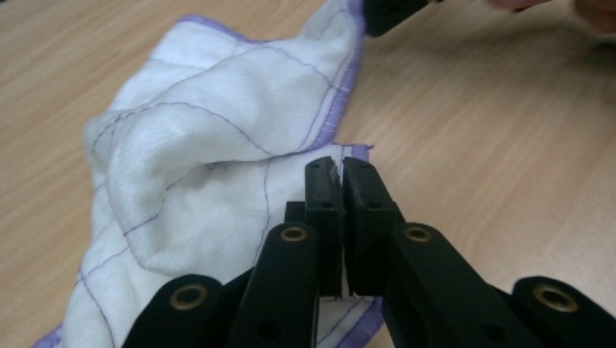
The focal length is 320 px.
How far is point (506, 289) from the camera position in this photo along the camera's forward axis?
0.405ft

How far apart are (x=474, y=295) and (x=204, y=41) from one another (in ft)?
0.673

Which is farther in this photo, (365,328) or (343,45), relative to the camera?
(343,45)

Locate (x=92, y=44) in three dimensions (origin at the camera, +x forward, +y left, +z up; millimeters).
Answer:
(257, 178, 107)

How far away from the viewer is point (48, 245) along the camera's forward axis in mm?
164

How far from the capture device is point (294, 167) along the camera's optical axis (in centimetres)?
14.4

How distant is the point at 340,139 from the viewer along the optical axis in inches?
6.76

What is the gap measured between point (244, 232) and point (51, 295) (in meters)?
0.108

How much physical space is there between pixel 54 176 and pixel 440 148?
8.78 inches

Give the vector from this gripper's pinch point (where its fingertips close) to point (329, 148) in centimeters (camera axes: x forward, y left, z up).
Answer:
(4.0, -0.1, 2.0)

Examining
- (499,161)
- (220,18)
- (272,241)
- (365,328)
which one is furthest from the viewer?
(220,18)

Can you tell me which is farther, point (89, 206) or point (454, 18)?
point (454, 18)

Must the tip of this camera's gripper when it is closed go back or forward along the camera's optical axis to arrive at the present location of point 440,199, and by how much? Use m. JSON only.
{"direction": "forward", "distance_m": 0.033}

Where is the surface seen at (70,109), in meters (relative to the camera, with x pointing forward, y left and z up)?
(0.218, 0.166, 0.045)

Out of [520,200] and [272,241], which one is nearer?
[272,241]

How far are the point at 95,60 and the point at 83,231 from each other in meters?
0.151

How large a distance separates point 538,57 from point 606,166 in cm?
7.5

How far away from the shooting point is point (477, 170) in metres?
0.151

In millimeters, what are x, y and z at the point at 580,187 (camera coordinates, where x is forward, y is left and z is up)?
(139, -121, -6)

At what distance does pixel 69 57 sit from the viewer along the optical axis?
9.93 inches

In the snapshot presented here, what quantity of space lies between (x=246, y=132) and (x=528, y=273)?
127 millimetres

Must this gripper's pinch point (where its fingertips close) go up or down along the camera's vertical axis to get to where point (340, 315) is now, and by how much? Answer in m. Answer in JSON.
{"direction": "down", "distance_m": 0.037}

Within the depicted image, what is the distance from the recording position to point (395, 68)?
192mm

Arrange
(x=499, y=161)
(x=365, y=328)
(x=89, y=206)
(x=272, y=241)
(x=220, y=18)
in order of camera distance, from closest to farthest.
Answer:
(x=272, y=241)
(x=365, y=328)
(x=499, y=161)
(x=89, y=206)
(x=220, y=18)

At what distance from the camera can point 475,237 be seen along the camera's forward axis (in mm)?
135

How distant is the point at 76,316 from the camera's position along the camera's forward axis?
4.24 inches

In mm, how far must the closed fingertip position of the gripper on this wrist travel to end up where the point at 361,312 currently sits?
40
